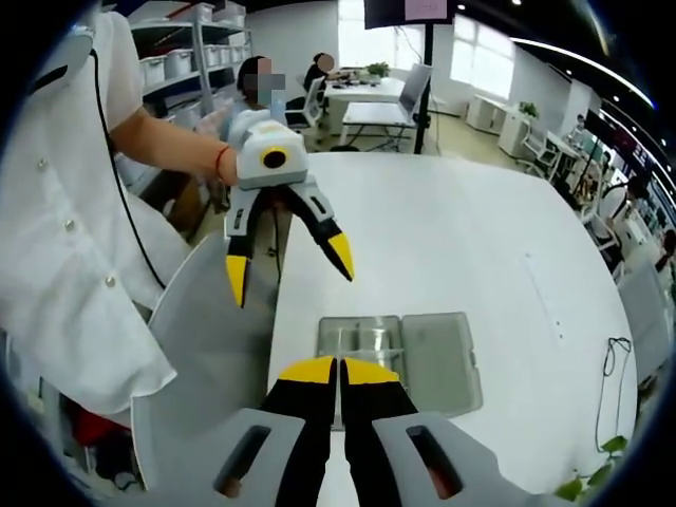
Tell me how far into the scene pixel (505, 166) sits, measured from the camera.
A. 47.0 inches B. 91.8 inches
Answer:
B. 91.8 inches
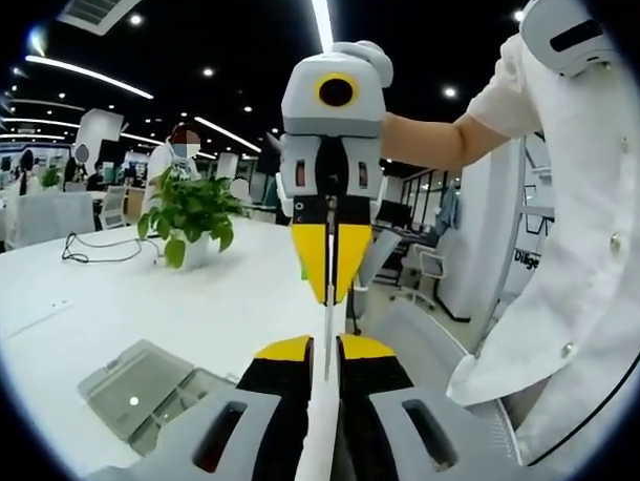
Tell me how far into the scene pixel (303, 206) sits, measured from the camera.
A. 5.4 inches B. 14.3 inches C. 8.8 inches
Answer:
A. 5.4 inches
